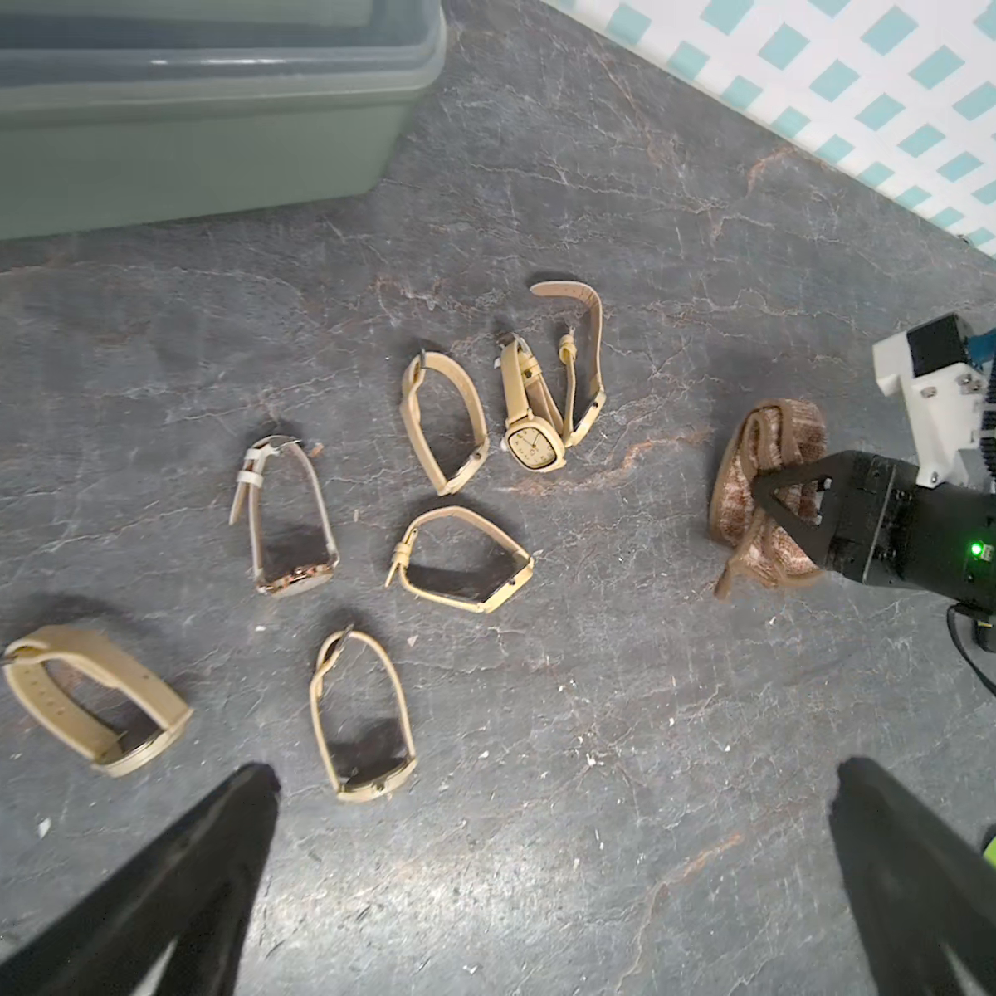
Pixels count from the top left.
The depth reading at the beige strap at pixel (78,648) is 23.1cm.
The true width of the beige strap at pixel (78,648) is 4.6cm.
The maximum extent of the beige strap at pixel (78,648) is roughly 7.2cm.
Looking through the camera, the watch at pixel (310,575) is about 27.1cm away.
